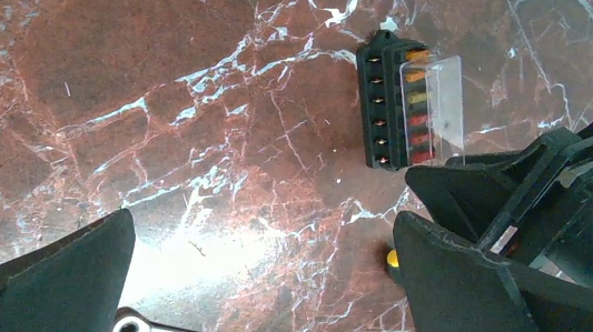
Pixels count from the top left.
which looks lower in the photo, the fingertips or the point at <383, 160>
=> In the photo, the fingertips appear lower than the point at <383, 160>.
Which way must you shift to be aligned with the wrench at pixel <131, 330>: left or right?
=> Left, no doubt.
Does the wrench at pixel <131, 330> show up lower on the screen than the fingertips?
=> Yes.
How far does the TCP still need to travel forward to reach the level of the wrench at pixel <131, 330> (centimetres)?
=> Roughly 0.9 cm.
